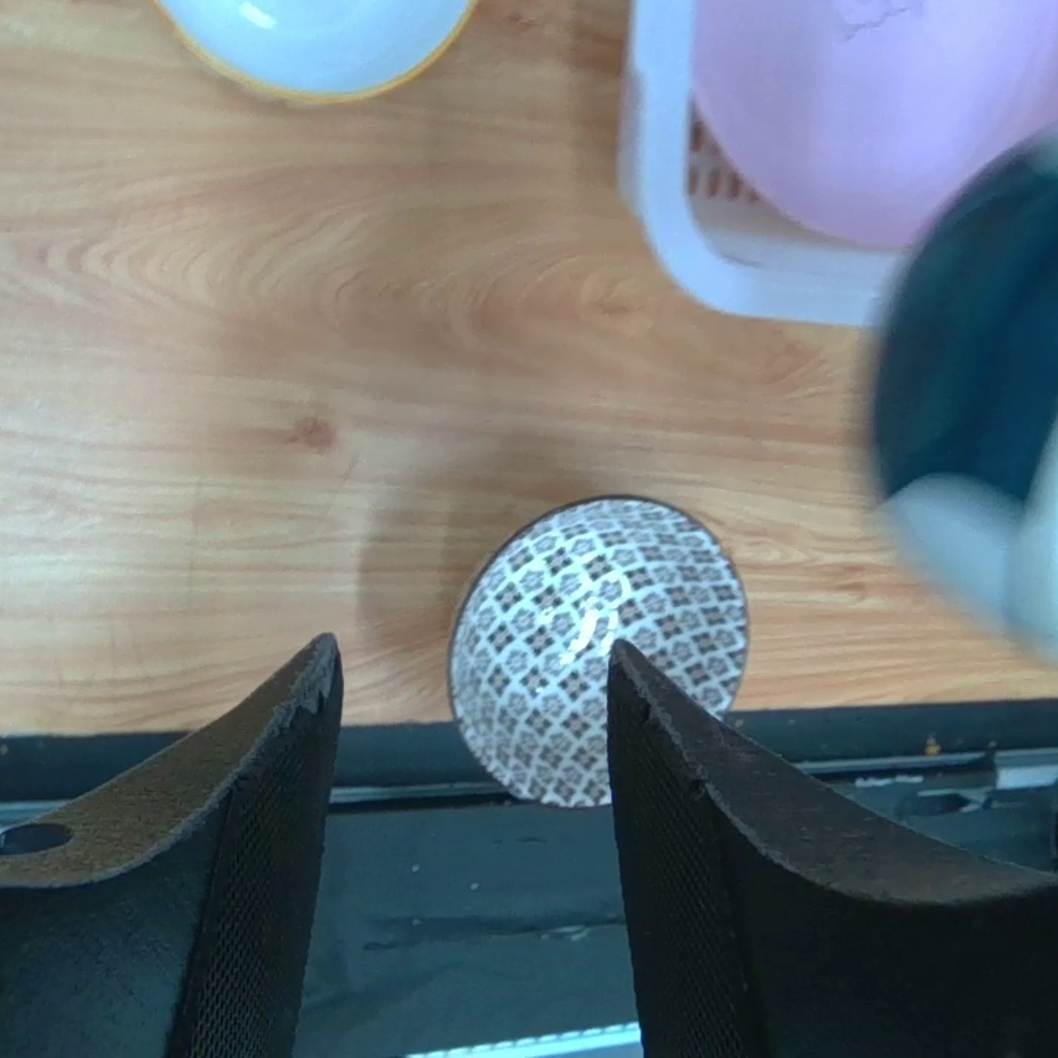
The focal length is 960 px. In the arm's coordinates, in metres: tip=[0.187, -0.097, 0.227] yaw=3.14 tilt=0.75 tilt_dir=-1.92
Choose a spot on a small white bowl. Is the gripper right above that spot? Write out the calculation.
Small white bowl: at (306, 49)
Spot straight below the gripper: (300, 485)
Offset right in the image ≈ 0.000 m
Offset up in the image ≈ 0.141 m
Image right, in the arm's axes = (cos(yaw), sin(yaw)) = (cos(3.14), sin(3.14)) = (-1.000, 0.002)
Image up, in the arm's axes = (-sin(yaw), cos(yaw)) = (-0.002, -1.000)
Move = offset right · image right + offset up · image up = 0.000 · (-1.000, 0.002) + 0.141 · (-0.002, -1.000) = (0.000, -0.141) m
Goal = tip + move = (0.187, -0.097) + (0.000, -0.141) = (0.187, -0.238) m
Length of the move = √(0.000² + (-0.141)²) = 0.141 m
Lined up (within 0.02 m)? 0.141 ≥ 0.02, so no
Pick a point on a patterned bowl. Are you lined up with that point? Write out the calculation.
Patterned bowl: at (613, 570)
Spot straight below the gripper: (300, 485)
Offset right in the image ≈ 0.092 m
Offset up in the image ≈ -0.021 m
Image right, in the arm's axes = (cos(yaw), sin(yaw)) = (cos(3.14), sin(3.14)) = (-1.000, 0.002)
Image up, in the arm's axes = (-sin(yaw), cos(yaw)) = (-0.002, -1.000)
Move = offset right · image right + offset up · image up = 0.092 · (-1.000, 0.002) + (-0.021) · (-0.002, -1.000) = (-0.092, 0.021) m
Goal = tip + move = (0.187, -0.097) + (-0.092, 0.021) = (0.095, -0.076) m
Length of the move = √((-0.092)² + 0.021²) = 0.094 m
Lined up (within 0.02 m)? 0.094 ≥ 0.02, so no
